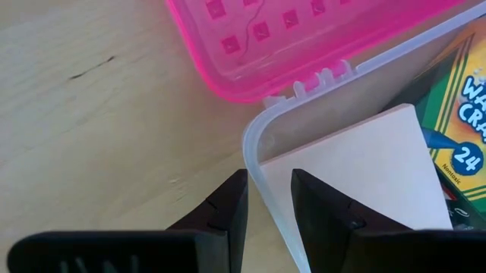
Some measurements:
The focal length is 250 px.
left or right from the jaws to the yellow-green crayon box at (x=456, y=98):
right
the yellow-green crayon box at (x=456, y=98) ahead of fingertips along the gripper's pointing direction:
2.2 centimetres
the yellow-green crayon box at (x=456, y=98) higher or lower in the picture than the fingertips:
higher
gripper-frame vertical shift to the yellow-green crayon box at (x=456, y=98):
3.3 centimetres up
